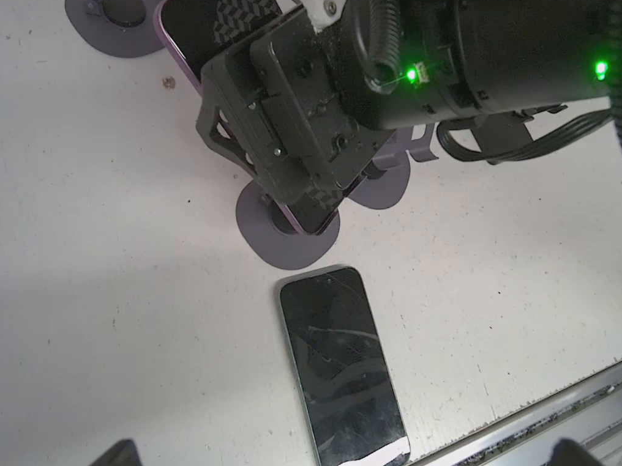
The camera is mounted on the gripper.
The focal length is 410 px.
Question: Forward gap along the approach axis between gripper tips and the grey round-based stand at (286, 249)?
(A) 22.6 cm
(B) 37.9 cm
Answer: (A) 22.6 cm

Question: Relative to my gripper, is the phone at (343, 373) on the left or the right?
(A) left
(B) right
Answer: (B) right

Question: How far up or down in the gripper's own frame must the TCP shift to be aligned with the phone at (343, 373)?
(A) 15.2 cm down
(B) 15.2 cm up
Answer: (A) 15.2 cm down

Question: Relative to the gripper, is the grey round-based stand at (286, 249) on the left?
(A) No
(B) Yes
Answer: (B) Yes

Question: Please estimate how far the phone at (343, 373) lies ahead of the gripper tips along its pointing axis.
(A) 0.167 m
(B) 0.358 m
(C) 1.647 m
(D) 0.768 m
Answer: (A) 0.167 m

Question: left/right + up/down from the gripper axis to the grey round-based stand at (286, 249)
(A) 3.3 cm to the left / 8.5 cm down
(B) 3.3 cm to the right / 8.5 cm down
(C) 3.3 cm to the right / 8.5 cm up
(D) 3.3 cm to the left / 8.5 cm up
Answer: (A) 3.3 cm to the left / 8.5 cm down

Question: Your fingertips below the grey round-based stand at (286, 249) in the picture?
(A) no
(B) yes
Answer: (B) yes

